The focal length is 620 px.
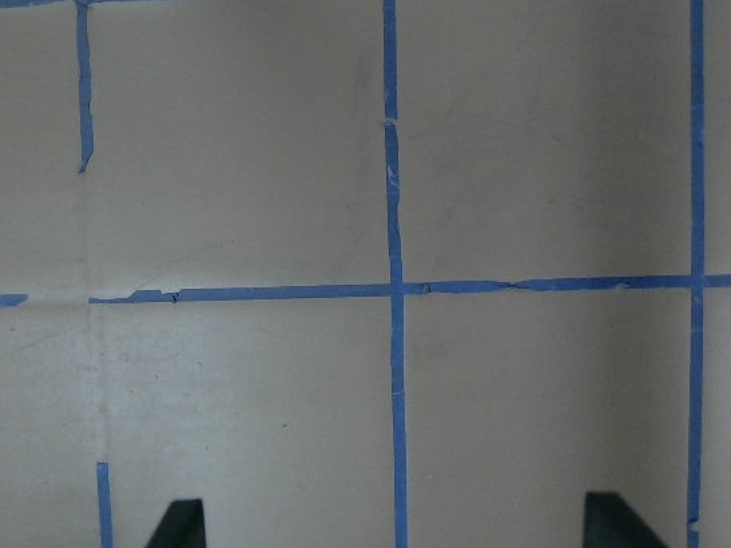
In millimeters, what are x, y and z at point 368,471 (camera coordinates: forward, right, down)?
(509, 2, 162)

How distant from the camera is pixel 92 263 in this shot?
1.635 ft

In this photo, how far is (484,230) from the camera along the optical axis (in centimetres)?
49.9

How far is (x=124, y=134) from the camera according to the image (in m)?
0.493

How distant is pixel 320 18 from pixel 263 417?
322 millimetres

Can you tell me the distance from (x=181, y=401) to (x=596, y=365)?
339 mm

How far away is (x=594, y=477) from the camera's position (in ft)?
1.673

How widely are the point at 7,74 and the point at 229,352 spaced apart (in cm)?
28.5

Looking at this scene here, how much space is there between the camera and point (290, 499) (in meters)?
0.510

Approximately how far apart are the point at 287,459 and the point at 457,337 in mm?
171

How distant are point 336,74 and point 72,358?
315 millimetres

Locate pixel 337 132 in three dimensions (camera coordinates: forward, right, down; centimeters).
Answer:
(49.4, -2.2, -11.2)

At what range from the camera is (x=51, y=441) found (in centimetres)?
50.6

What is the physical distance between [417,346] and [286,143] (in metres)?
0.194

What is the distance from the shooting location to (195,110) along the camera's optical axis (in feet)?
1.616

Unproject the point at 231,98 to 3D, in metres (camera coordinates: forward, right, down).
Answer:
(0.492, -0.106, -0.139)

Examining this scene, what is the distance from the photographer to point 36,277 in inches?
19.62

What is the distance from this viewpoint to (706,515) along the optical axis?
51.2cm
